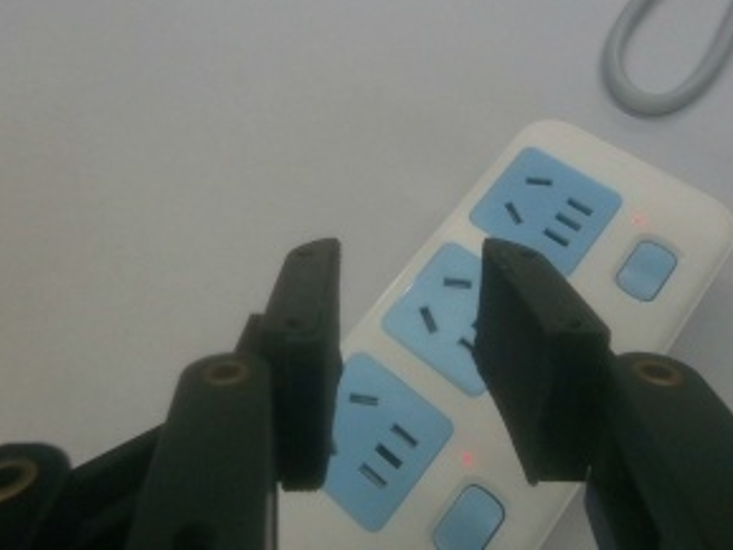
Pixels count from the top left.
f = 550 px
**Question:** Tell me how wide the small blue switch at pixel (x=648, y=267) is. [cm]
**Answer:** About 1.1 centimeters.

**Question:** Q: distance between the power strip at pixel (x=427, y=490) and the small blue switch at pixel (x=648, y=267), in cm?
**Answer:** 8.5 centimeters or so.

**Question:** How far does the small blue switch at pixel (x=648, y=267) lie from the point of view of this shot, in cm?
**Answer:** Looks like 15.3 centimeters.

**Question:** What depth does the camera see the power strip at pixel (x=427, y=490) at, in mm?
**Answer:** Roughly 136 millimeters.

